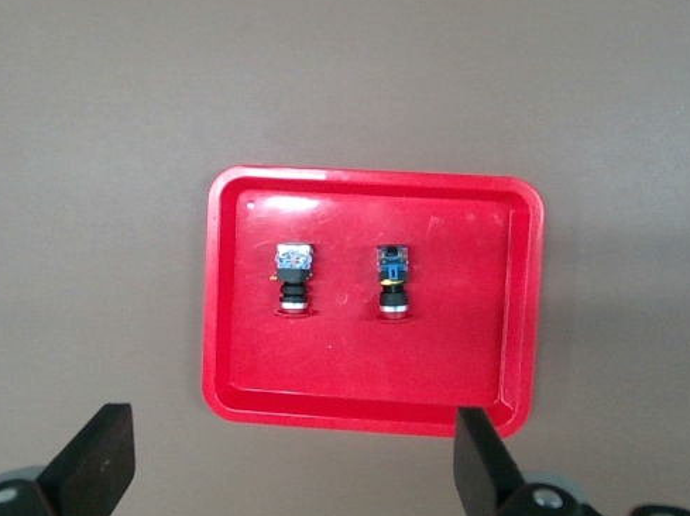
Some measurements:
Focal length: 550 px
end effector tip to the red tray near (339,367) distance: 42.8 centimeters
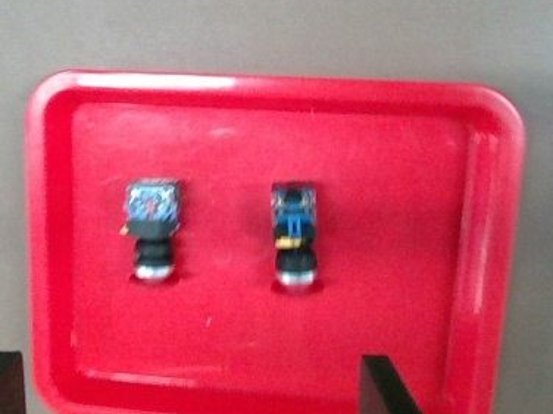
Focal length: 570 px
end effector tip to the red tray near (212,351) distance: 28.7 centimeters
